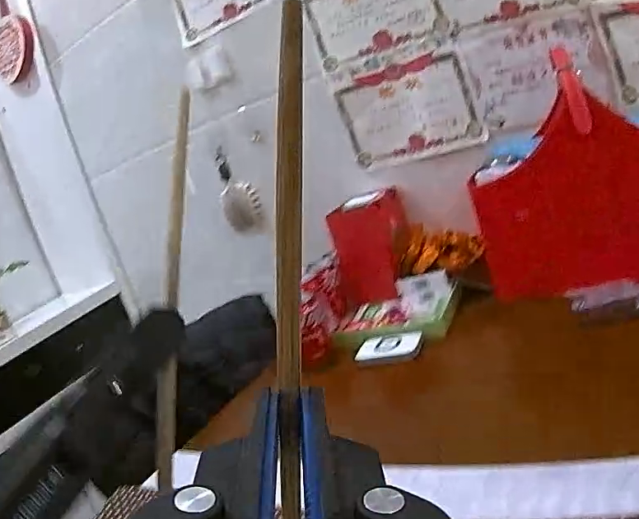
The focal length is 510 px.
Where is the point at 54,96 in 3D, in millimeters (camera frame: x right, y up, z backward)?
(-787, 498, -1326)

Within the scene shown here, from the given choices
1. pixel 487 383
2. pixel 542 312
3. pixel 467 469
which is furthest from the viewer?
pixel 542 312

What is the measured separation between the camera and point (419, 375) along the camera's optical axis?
26.84 inches

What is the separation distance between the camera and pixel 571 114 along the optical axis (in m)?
0.64

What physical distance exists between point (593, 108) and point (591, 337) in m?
0.32

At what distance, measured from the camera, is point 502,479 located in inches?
16.70

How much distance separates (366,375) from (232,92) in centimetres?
71.2

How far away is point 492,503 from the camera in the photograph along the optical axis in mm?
401

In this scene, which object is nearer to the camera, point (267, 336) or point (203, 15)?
point (267, 336)

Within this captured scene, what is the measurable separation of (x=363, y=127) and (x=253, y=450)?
3.191 ft

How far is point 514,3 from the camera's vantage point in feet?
2.60

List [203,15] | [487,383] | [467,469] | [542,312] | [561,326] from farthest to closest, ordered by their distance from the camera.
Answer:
[203,15], [542,312], [561,326], [487,383], [467,469]

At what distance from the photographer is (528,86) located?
2.755 ft

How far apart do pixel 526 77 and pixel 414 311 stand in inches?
18.63

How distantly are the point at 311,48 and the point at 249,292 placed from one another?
2.024ft

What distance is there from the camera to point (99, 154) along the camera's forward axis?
4.432ft

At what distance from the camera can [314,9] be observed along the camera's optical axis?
3.128 ft

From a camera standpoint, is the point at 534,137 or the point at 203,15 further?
the point at 203,15

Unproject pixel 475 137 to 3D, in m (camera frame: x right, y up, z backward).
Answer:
(0.297, 0.231, -0.917)

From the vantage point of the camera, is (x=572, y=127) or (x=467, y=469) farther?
(x=572, y=127)

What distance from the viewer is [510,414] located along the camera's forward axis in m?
0.53

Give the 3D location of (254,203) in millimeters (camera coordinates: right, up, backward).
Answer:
(-150, 132, -1182)

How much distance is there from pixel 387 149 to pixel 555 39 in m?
0.40
